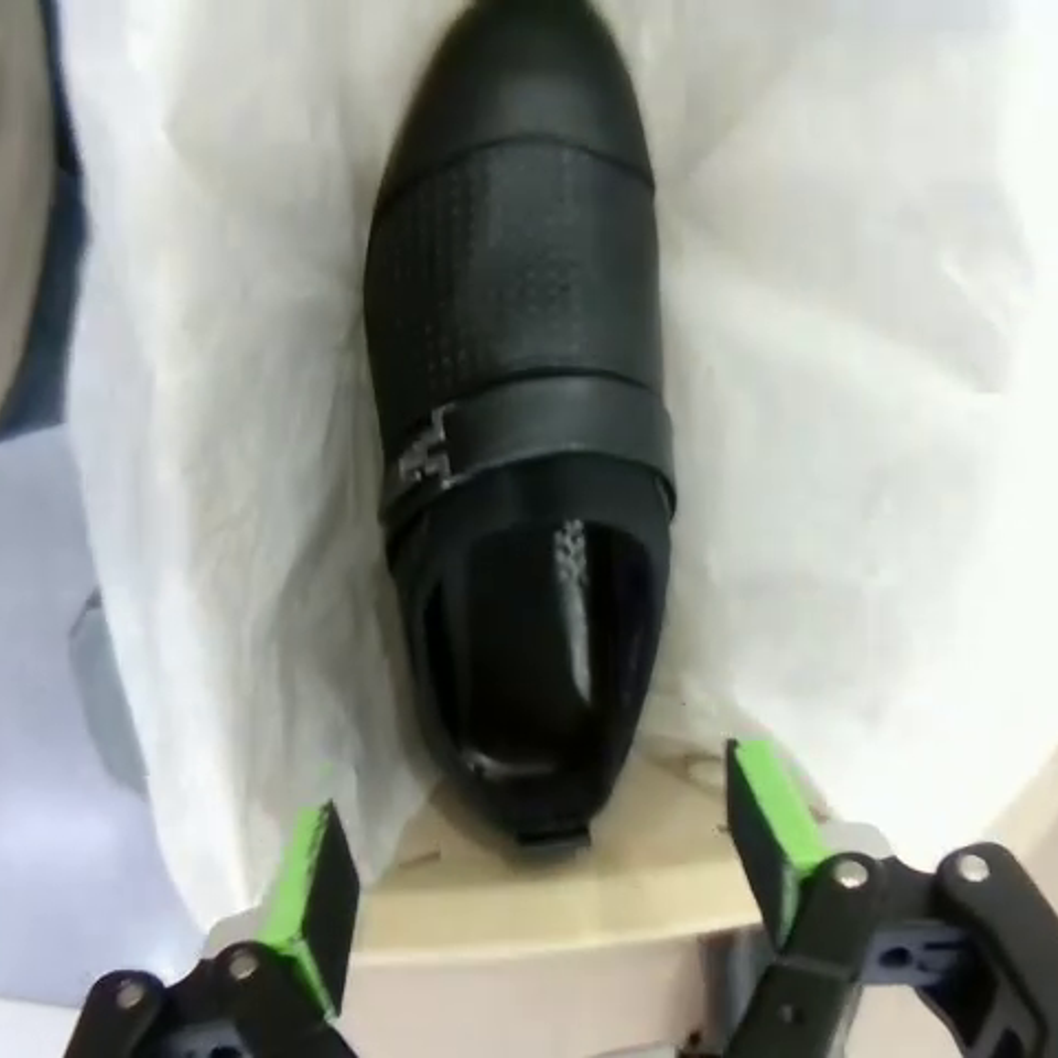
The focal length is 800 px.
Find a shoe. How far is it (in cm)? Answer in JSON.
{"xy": [516, 285], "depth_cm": 19.9}
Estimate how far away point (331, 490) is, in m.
0.22
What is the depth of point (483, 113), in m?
0.20
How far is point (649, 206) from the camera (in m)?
0.22
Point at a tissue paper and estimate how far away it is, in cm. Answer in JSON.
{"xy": [869, 331], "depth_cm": 26.1}
